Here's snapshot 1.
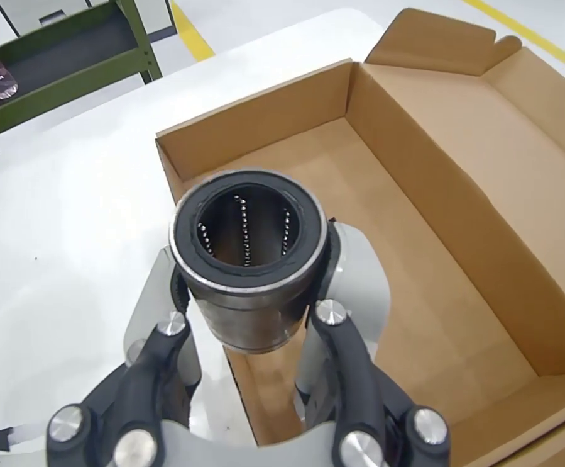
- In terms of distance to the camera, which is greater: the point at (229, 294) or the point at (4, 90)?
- The point at (4, 90).
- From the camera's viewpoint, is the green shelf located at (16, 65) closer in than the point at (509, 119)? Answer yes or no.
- No.
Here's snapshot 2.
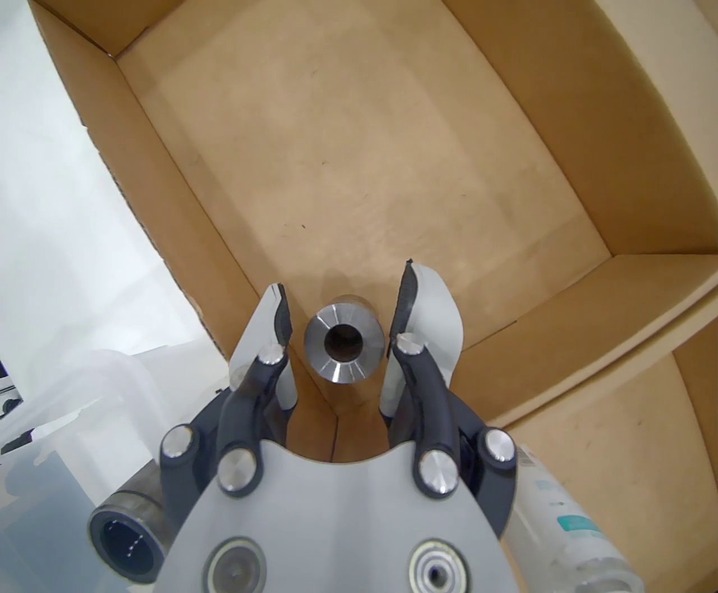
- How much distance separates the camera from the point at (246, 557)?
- 1.7 inches.
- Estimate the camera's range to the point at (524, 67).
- 5.2 inches.
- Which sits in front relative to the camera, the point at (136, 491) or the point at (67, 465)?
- The point at (136, 491).
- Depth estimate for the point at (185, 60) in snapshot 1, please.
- 56.5 inches.
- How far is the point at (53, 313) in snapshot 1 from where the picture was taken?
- 10.6 inches.
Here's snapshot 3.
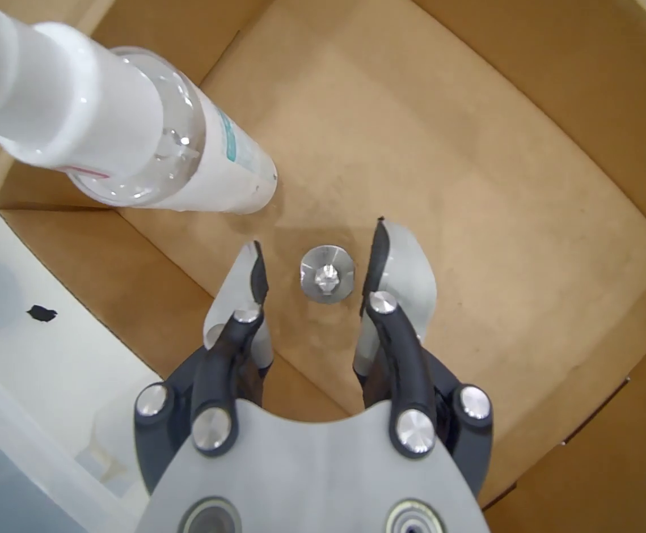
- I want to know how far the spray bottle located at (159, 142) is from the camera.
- 2.3 inches.
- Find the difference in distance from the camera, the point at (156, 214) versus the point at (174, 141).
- 3.8 inches.
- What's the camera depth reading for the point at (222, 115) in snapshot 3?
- 3.2 inches.
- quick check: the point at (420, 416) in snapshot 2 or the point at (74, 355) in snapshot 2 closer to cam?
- The point at (420, 416) in snapshot 2.
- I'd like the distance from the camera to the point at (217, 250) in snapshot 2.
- 6.4 inches.
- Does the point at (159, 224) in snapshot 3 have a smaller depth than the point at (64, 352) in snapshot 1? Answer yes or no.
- Yes.
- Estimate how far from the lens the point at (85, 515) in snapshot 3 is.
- 8.5 inches.
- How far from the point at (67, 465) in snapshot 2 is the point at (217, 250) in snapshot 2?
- 9.3 inches.
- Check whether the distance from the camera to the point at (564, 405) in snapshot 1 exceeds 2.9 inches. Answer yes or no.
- Yes.
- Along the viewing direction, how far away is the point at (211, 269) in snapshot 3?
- 6.4 inches.
